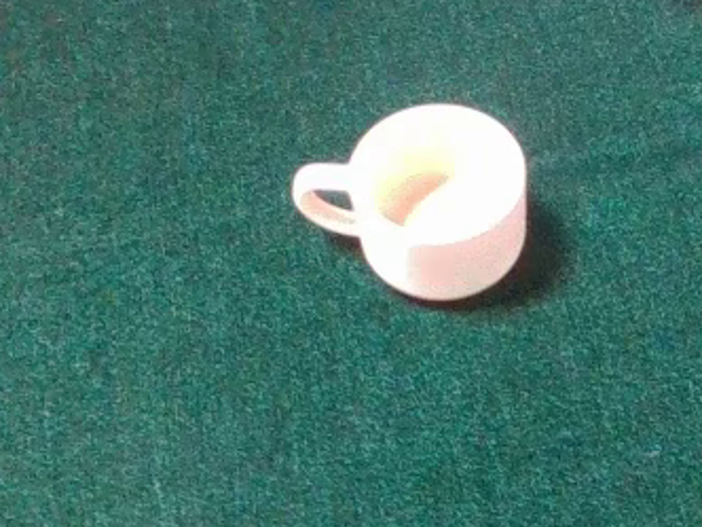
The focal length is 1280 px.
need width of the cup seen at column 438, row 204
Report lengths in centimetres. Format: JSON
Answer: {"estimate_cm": 6.5}
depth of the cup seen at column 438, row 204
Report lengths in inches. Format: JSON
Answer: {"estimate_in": 17.5}
